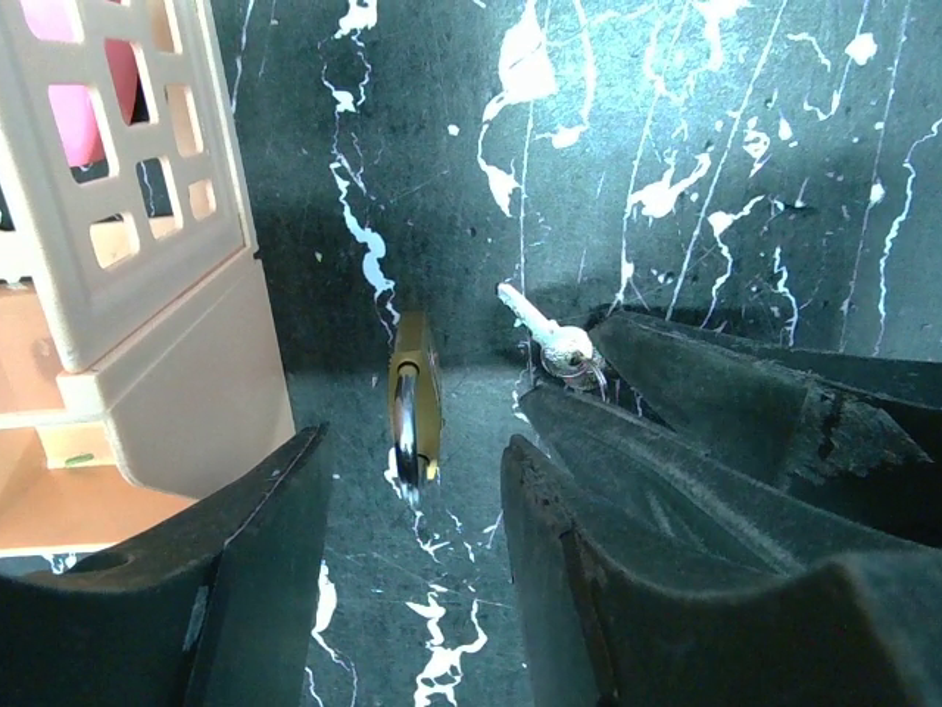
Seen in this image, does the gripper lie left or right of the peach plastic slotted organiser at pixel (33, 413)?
Right.
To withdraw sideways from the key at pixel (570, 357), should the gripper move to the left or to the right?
Left.
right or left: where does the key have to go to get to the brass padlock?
Left.
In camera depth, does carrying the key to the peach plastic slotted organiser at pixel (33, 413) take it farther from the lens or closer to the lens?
Closer.
